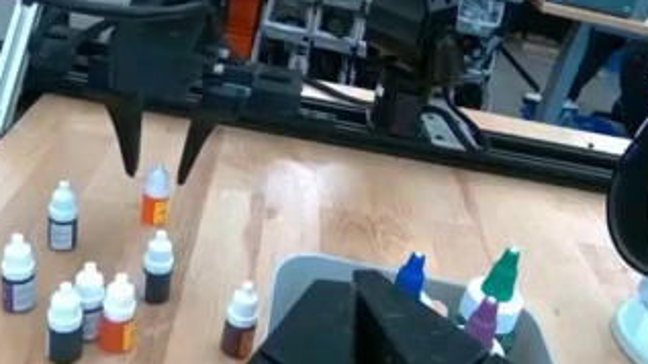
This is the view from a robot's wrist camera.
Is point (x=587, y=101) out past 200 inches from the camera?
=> no
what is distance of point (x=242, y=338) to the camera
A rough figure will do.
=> 15 inches
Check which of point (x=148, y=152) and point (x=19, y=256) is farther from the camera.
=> point (x=148, y=152)
